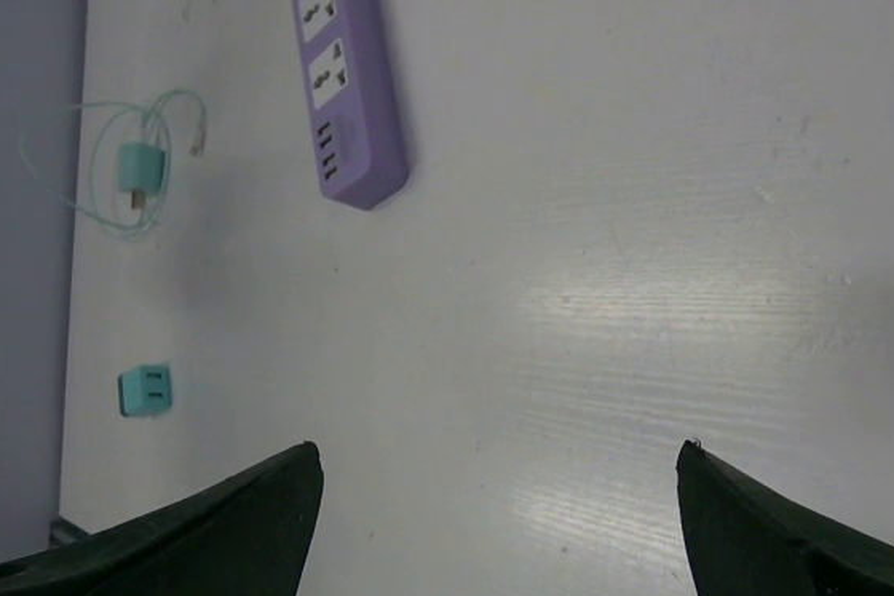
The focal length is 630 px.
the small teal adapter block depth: 55.8 centimetres.
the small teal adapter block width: 4.9 centimetres.
